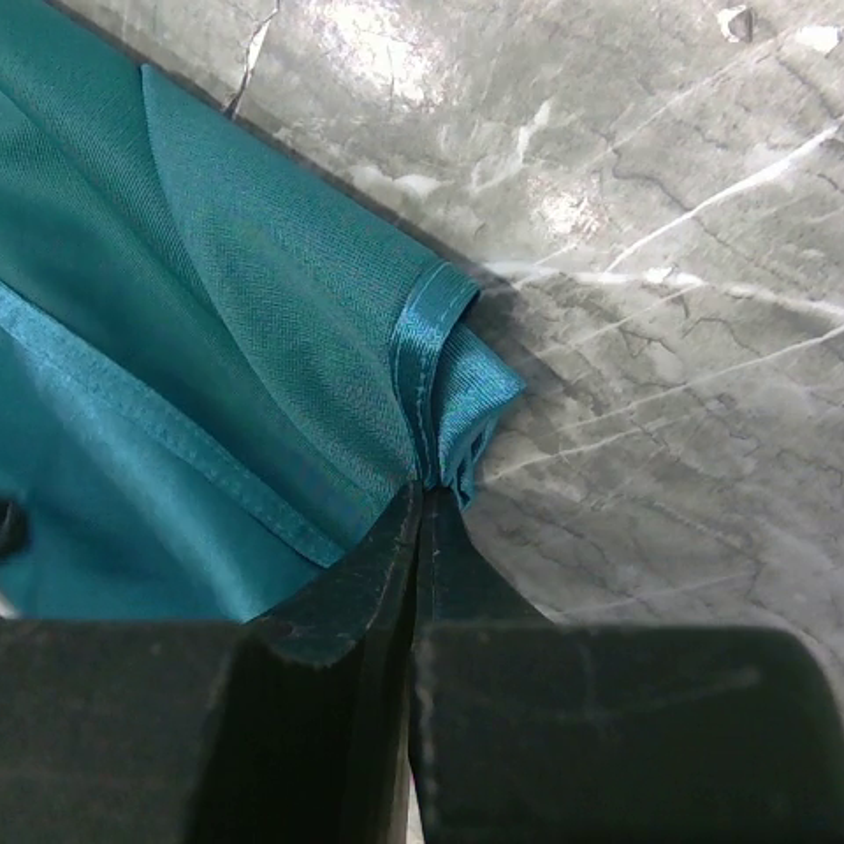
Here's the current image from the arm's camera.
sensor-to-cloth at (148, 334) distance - 16.1 cm.
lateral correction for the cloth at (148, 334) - Left 6.5 cm.
